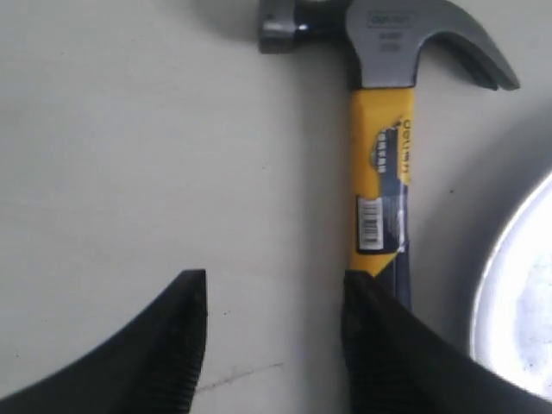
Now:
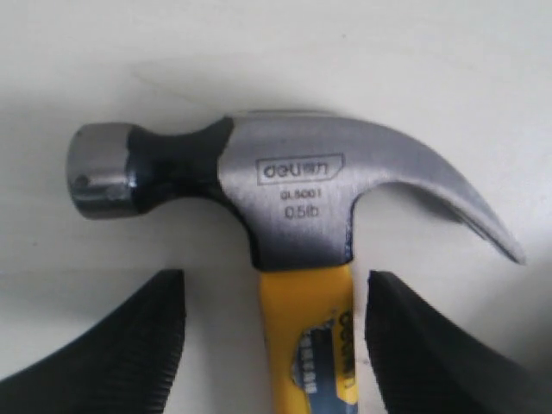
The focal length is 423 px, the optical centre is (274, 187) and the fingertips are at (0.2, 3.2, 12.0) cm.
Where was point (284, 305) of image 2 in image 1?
[371, 112]
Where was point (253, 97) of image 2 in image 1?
out of view
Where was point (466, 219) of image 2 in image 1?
[483, 60]
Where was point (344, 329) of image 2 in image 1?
[406, 130]
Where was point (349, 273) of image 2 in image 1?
[411, 95]
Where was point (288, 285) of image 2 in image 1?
[375, 98]
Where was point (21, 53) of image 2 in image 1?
out of view
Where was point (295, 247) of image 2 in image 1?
[383, 71]
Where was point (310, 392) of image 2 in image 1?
[381, 172]
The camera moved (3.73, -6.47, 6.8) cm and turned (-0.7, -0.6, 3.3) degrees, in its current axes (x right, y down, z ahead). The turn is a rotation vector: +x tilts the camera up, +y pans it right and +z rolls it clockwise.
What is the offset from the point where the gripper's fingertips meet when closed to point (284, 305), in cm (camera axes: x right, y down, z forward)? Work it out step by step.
Same point in image 1: (371, 112)
Lens distortion: small
Without the rotation = (371, 112) rotated by (0.7, 0.6, -3.3) degrees = (371, 101)
Parallax in y = 101 - 305 = -204 px
Pixels from centre = 101 - 187 = -86 px
Depth = (focal length * move down - pixels from centre * move ahead) / parallax = (423 * (-6.47) - (-86) * 6.8) / (-204) = (-2736.81 - (-584.8)) / (-204) = -2152.01 / (-204) = 10.5 cm
Right of the camera = (x - centre x) * depth / focal length = (284 - 274) * 10.5 / 423 = 0.2 cm
Down from the camera = (y - centre y) * depth / focal length = (305 - 187) * 10.5 / 423 = 2.9 cm
Offset = (right, down, depth) - fingertips = (0.2, 2.9, 10.5) - (0.2, 3.2, 12.0) = (0.0, -0.3, -1.5) cm
Between the fingers? yes
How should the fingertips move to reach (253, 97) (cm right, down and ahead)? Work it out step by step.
Same point in image 1: out of view, so can't triangulate
Estimated depth ~ 11.8 cm
Right of the camera = (x - centre x) * depth / focal length = (253 - 274) * 11.8 / 423 = -0.6 cm
Down from the camera = (y - centre y) * depth / focal length = (97 - 187) * 11.8 / 423 = -2.5 cm
Offset = (right, down, depth) - fingertips = (-0.6, -2.5, 11.8) - (0.2, 3.2, 12.0) = (-0.8, -5.7, -0.2) cm
Between the fingers? no
